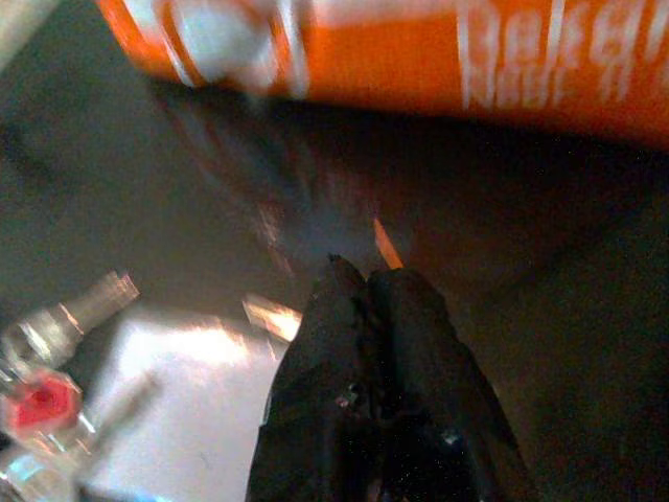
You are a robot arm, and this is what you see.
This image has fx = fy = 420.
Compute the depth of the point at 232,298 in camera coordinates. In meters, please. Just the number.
0.153
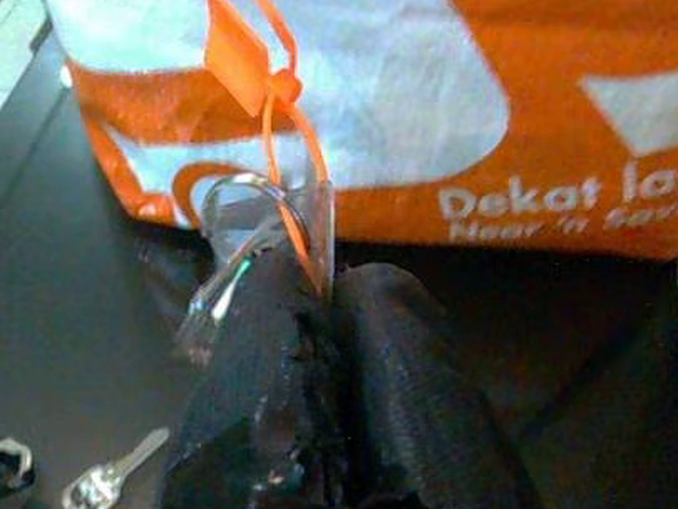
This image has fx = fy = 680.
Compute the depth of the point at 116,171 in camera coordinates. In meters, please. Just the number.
0.300
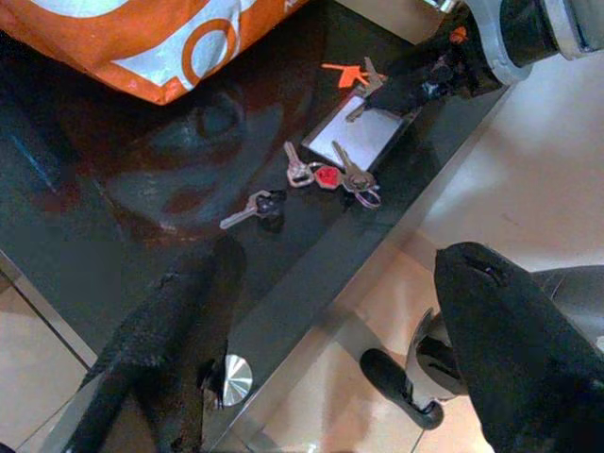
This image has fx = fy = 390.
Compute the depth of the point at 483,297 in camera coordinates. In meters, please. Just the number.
0.077
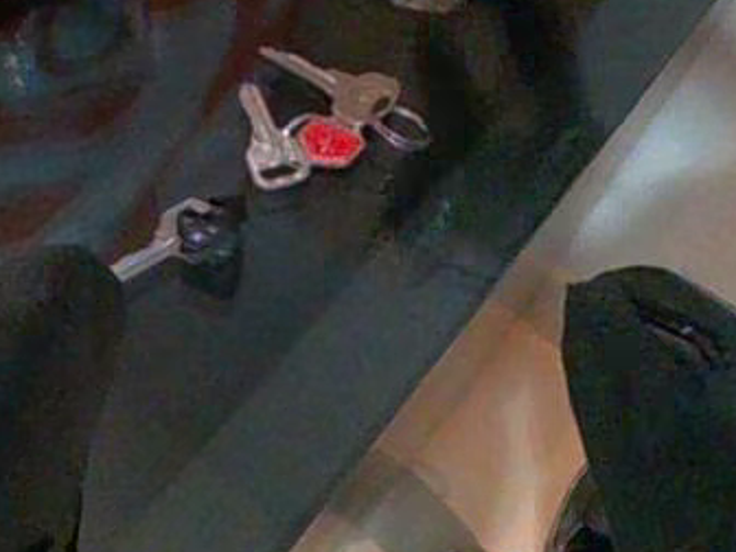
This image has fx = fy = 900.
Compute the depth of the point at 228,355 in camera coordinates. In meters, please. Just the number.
0.273
